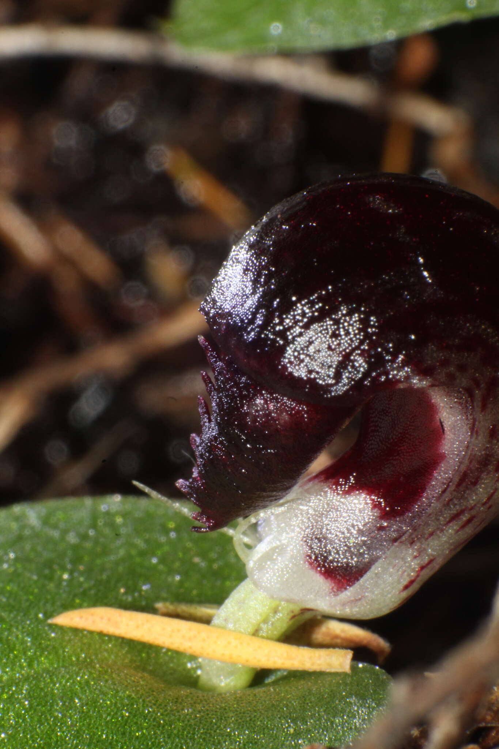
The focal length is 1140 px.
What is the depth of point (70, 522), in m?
0.047
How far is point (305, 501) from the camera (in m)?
0.040
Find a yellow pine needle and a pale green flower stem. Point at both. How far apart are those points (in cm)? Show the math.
Yellow pine needle: at (203, 640), depth ~ 4.1 cm
Pale green flower stem: at (248, 621), depth ~ 4.2 cm
Difference in the image plane ~ 0.2 cm
Depth difference = 4.2 - 4.1 = 0.1 cm
Straight-line distance = sqrt(difference in the image plane**2 + depth difference**2) = sqrt(0.2**2 + 0.1**2) = 0.2 cm
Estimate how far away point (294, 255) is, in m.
0.036
